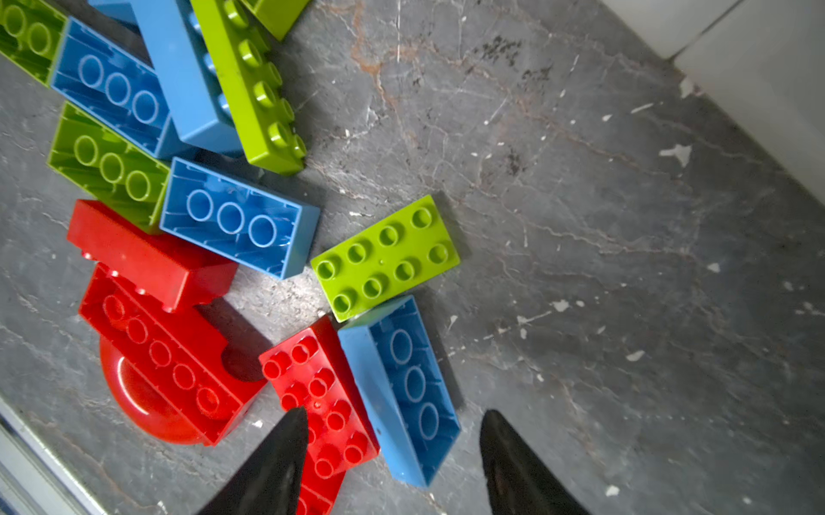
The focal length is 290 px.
From the camera's view, would pushing the green brick seen at [93, 156] on its left side make it slide toward the narrow lime green lego seen at [399, 252]? Answer: yes
If the green brick seen at [93, 156] and the narrow lime green lego seen at [399, 252] swapped places, would the green brick seen at [93, 156] end up farther right in the picture? Answer: yes
